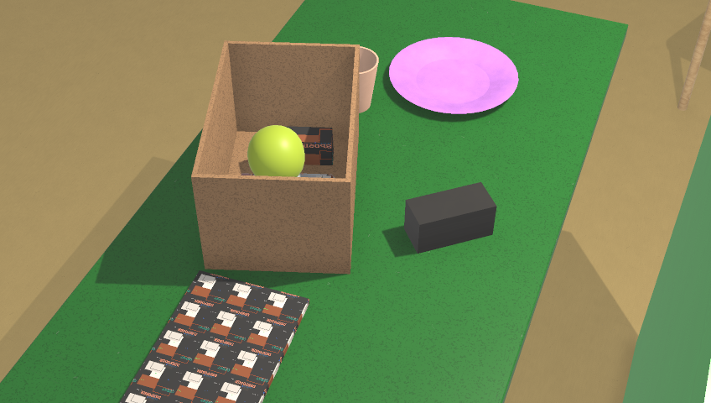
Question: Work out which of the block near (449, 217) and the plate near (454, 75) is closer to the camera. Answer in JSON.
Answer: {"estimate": "block"}

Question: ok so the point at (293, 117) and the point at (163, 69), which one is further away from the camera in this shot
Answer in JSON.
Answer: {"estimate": "point at (163, 69)"}

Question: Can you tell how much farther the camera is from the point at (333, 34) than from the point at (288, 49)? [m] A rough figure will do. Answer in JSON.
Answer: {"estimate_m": 0.3}

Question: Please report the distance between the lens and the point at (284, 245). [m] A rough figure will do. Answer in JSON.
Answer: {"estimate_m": 1.3}

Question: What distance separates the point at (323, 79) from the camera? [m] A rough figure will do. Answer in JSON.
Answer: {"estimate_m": 1.5}

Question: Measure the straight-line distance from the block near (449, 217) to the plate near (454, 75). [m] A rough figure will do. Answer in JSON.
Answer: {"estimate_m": 0.4}

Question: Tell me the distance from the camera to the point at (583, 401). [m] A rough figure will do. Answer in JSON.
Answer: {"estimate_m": 2.2}

